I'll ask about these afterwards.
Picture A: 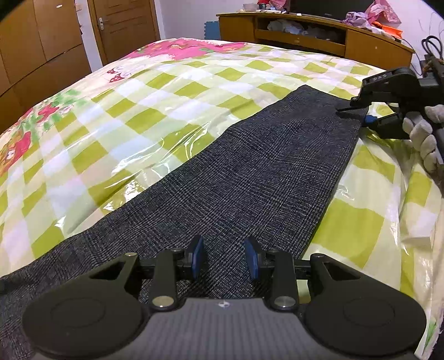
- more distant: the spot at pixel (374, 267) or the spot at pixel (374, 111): The spot at pixel (374, 111)
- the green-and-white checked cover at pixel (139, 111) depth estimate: 34.5 cm
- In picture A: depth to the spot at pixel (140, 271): 9.0 cm
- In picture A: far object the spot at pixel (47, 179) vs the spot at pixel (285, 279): The spot at pixel (47, 179)
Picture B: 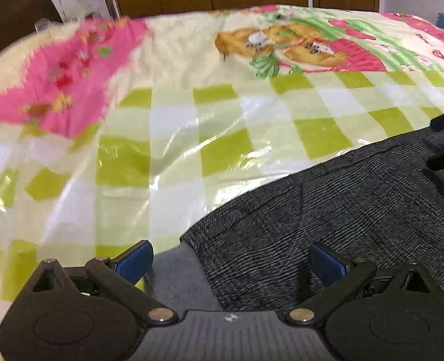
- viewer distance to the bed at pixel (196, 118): 28.4 cm
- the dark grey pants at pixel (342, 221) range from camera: 17.3 cm
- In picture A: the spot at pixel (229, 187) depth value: 20.9 cm
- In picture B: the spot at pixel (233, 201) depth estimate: 20.8 cm
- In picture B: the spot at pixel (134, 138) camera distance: 25.0 cm
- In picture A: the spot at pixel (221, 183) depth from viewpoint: 21.4 cm
